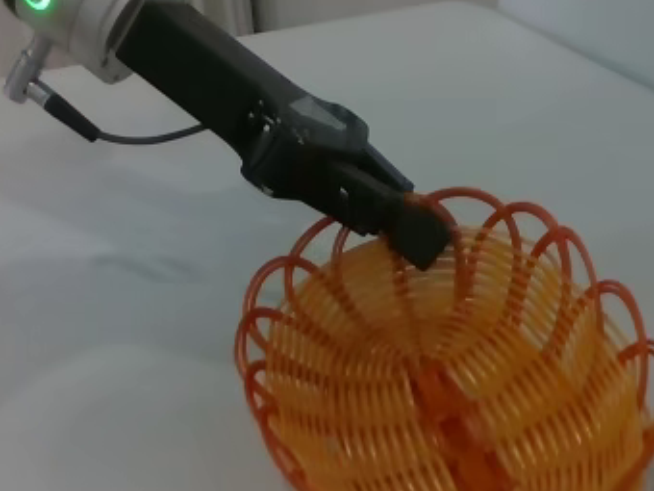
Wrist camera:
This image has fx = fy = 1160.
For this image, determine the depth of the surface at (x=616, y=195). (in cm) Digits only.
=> 60.0
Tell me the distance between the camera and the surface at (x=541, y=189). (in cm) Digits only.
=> 61.1
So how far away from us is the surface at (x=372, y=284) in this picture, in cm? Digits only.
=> 43.5
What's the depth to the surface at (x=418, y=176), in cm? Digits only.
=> 63.3
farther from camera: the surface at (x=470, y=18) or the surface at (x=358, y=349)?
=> surface at (x=470, y=18)
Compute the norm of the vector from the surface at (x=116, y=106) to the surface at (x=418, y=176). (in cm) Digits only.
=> 22.5
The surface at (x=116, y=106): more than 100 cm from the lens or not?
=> No.
